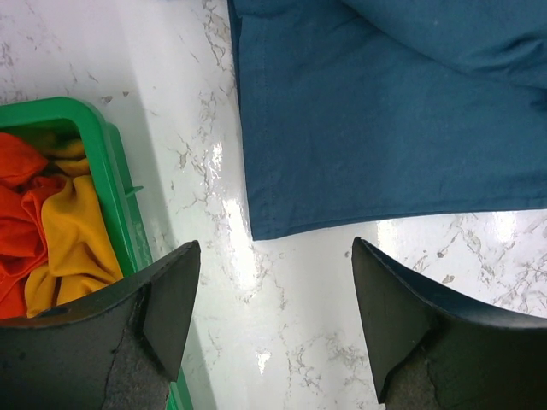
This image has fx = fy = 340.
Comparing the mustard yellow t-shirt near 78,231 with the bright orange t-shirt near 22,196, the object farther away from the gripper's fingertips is the bright orange t-shirt.
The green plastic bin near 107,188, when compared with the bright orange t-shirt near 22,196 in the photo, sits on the right.
